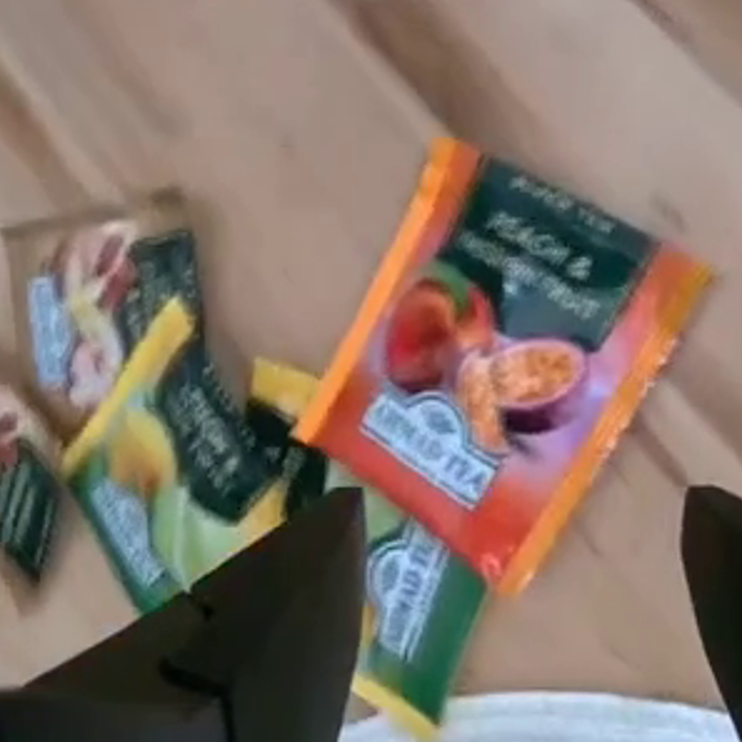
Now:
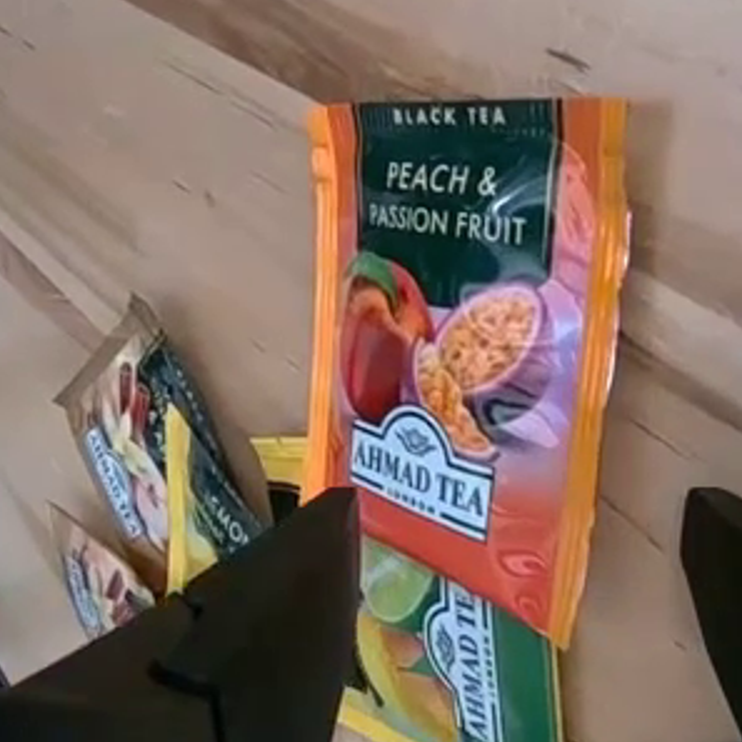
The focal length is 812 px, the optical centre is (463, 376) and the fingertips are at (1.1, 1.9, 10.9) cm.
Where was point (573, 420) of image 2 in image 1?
[579, 452]
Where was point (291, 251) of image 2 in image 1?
[362, 225]
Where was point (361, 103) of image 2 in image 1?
[488, 155]
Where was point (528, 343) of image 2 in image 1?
[565, 388]
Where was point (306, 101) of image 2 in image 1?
[437, 124]
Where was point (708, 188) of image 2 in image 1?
[728, 342]
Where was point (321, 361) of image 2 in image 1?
[363, 322]
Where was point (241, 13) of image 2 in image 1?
[395, 18]
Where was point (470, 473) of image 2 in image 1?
[480, 460]
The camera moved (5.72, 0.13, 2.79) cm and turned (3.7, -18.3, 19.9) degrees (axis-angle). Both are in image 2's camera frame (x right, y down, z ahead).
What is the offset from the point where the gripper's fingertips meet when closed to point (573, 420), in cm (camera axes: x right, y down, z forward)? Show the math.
Same point in image 1: (579, 452)
Lens distortion: small
Without the rotation = (579, 452) rotated by (-3.7, 18.3, -19.9) degrees = (895, 418)
Parallax in x = 895 - 573 = 322 px
Pixels from centre = 895 - 463 = 432 px
Depth = (focal length × move right - pixels from centre × move ahead) / parallax = (812 × 5.72 - 432 × 2.79) / 322 = (4644.64 - 1205.28) / 322 = 3439.36 / 322 = 10.7 cm
Right of the camera = (x - centre x) × depth / focal length = (573 - 463) × 10.7 / 812 = 1.4 cm
Down from the camera = (y - centre y) × depth / focal length = (420 - 376) × 10.7 / 812 = 0.6 cm
Offset = (right, down, depth) - fingertips = (1.4, 0.6, 10.7) - (1.1, 1.9, 10.9) = (0.3, -1.3, -0.2) cm
Between the fingers? maybe
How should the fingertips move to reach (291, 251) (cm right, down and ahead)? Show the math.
Same point in image 1: (362, 225)
Lens distortion: small
Without the rotation = (362, 225) rotated by (-3.7, 18.3, -19.9) degrees = (582, 276)
Parallax in x = 582 - 291 = 291 px
Pixels from centre = 582 - 463 = 119 px
Depth = (focal length × move right - pixels from centre × move ahead) / parallax = (812 × 5.72 - 119 × 2.79) / 291 = (4644.64 - 332.01) / 291 = 4312.63 / 291 = 14.8 cm
Right of the camera = (x - centre x) × depth / focal length = (291 - 463) × 14.8 / 812 = -3.1 cm
Down from the camera = (y - centre y) × depth / focal length = (251 - 376) × 14.8 / 812 = -2.3 cm
Offset = (right, down, depth) - fingertips = (-3.1, -2.3, 14.8) - (1.1, 1.9, 10.9) = (-4.2, -4.2, 3.9) cm
Between the fingers? no
